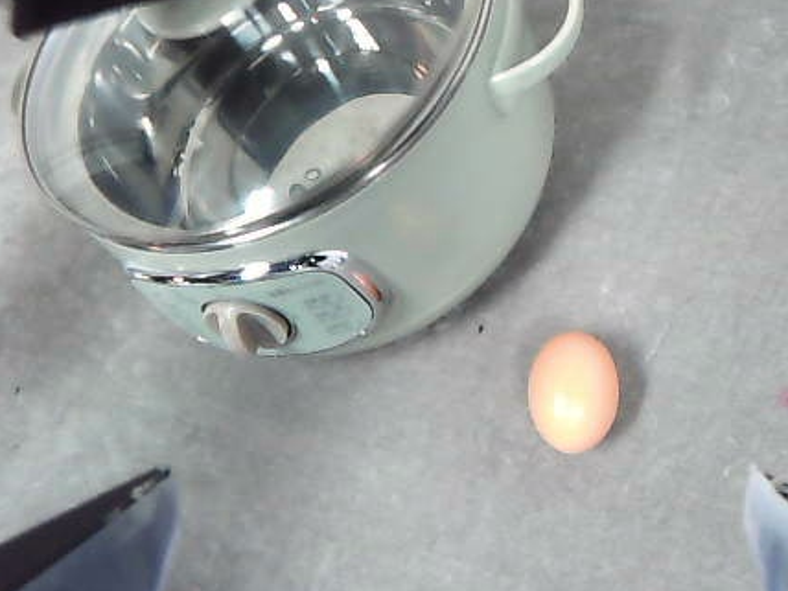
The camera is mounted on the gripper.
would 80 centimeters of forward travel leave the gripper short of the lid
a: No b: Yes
a

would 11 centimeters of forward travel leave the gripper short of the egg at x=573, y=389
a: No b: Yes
b

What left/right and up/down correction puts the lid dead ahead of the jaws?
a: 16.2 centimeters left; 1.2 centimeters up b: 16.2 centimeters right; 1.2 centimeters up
a

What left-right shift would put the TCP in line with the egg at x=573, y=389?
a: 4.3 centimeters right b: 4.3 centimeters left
a

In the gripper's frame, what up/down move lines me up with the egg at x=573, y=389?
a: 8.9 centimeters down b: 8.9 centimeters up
a

